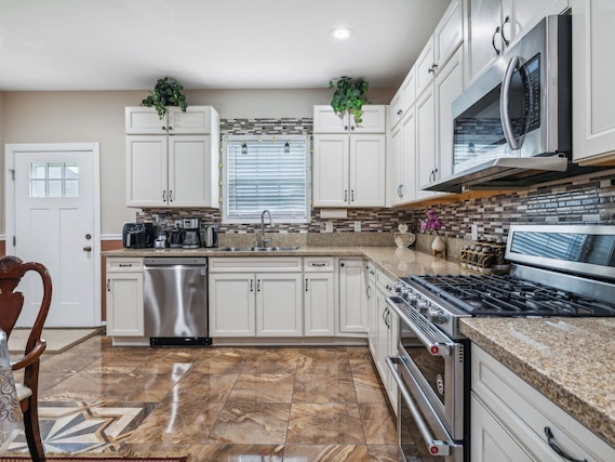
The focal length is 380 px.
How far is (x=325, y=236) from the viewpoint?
4.02m

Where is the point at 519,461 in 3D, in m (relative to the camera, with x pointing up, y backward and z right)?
(-0.48, -0.77, 0.44)

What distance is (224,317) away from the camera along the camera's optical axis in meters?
3.51

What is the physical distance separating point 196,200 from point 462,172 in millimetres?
2835

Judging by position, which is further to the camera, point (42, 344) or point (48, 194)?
point (48, 194)

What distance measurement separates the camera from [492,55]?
1.56m

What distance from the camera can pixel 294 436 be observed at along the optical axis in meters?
2.05

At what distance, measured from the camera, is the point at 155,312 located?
11.5 feet

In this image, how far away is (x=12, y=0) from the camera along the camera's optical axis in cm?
254

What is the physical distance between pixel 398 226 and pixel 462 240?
4.07ft

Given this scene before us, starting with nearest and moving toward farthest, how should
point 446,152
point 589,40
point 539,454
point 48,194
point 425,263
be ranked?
point 539,454, point 589,40, point 446,152, point 425,263, point 48,194

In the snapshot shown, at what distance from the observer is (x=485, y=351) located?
0.93 m

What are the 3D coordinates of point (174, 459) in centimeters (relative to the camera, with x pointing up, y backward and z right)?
(-112, -186, -65)

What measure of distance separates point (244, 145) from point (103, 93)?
5.48 ft

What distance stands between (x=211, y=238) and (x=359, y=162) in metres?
1.68

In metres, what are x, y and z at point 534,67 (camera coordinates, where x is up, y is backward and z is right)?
(0.52, -1.19, 0.72)

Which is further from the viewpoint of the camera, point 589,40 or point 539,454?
point 589,40

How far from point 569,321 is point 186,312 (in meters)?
3.13

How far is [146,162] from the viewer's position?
381 centimetres

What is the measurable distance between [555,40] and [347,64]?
255cm

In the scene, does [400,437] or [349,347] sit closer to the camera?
[400,437]

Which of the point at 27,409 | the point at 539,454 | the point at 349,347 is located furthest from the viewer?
the point at 349,347

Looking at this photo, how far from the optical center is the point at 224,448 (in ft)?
6.40
